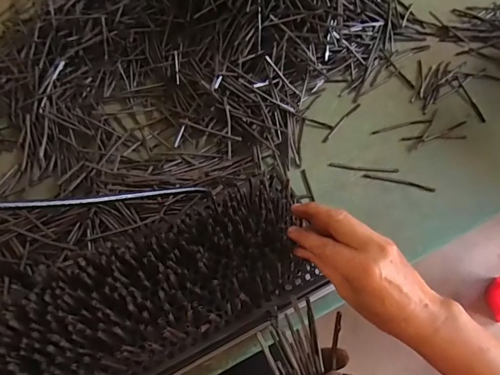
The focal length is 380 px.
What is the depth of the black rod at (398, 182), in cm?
52.8
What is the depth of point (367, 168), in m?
0.54
